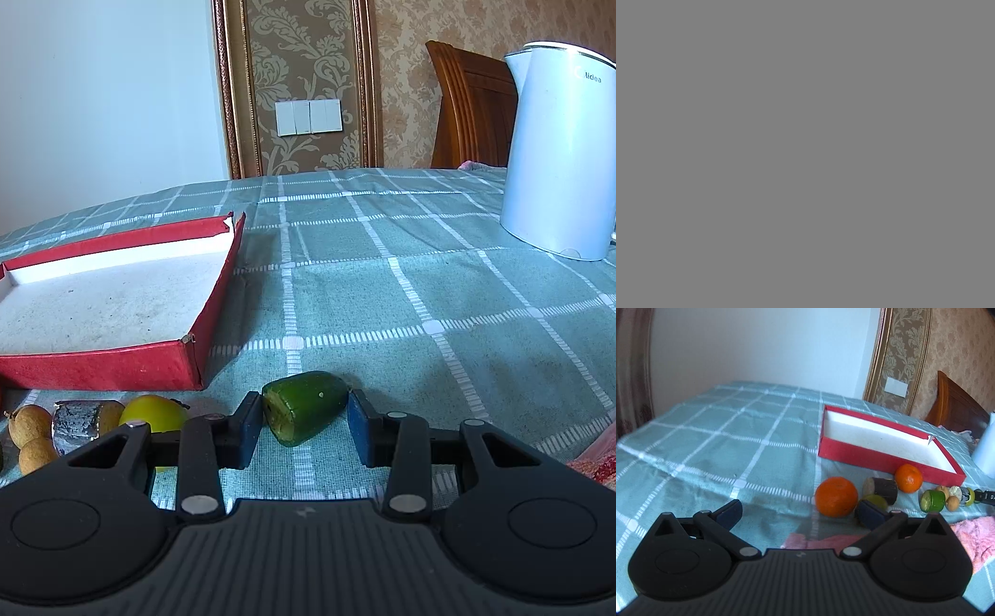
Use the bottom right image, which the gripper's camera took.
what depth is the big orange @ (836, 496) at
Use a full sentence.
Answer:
The big orange @ (836, 496) is at a depth of 15.9 centimetres.
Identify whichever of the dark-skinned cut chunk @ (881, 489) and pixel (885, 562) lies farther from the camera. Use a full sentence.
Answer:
Of the dark-skinned cut chunk @ (881, 489) and pixel (885, 562), the one farther from the camera is the dark-skinned cut chunk @ (881, 489).
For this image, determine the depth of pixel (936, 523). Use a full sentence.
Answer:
In this image, the depth of pixel (936, 523) is roughly 7.1 centimetres.
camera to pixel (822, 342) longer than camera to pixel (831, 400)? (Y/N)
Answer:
Y
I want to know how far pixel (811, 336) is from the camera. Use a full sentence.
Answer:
The z-distance from the camera to pixel (811, 336) is 74.4 centimetres.
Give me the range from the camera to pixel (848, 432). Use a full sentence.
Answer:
The distance between the lens and pixel (848, 432) is 36.5 centimetres.
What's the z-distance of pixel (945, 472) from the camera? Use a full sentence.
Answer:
Pixel (945, 472) appears at a camera distance of 23.3 centimetres.
